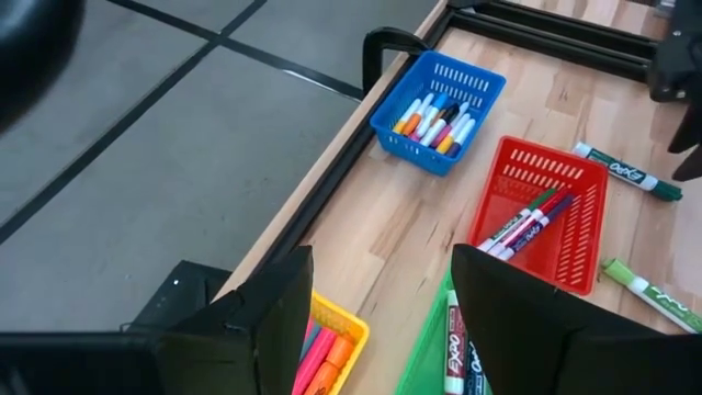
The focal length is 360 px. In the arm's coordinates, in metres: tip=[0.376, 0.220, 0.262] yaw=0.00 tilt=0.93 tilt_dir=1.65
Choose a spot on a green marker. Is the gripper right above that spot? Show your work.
Green marker: at (647, 291)
Going straight down, the gripper lands at: (395, 375)
Error right in the picture ≈ 0.254 m
Error up in the picture ≈ 0.070 m
Picture right, in the arm's axes = (cos(yaw), sin(yaw)) = (cos(0.00), sin(0.00)) = (1.000, 0.000)
Picture up, in the arm's axes = (-sin(yaw), cos(yaw)) = (0.000, 1.000)
Move = error right · picture right + error up · picture up = 0.254 · (1.000, 0.000) + 0.070 · (0.000, 1.000) = (0.254, 0.070) m
Target = tip + move = (0.376, 0.220) + (0.254, 0.070) = (0.630, 0.290) m
Distance to move = √(0.254² + 0.070²) = 0.263 m
Lined up (within 0.02 m)? 0.263 ≥ 0.02, so no
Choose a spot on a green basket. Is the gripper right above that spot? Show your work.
Green basket: at (422, 376)
Going straight down, the gripper lands at: (395, 375)
Error right in the picture ≈ 0.025 m
Error up in the picture ≈ -0.002 m
Picture right, in the arm's axes = (cos(yaw), sin(yaw)) = (cos(0.00), sin(0.00)) = (1.000, 0.000)
Picture up, in the arm's axes = (-sin(yaw), cos(yaw)) = (0.000, 1.000)
Move = error right · picture right + error up · picture up = 0.025 · (1.000, 0.000) + (-0.002) · (0.000, 1.000) = (0.025, -0.002) m
Target = tip + move = (0.376, 0.220) + (0.025, -0.002) = (0.401, 0.218) m
Distance to move = √(0.025² + (-0.002)²) = 0.025 m
Lined up (within 0.02 m)? 0.025 ≥ 0.02, so no
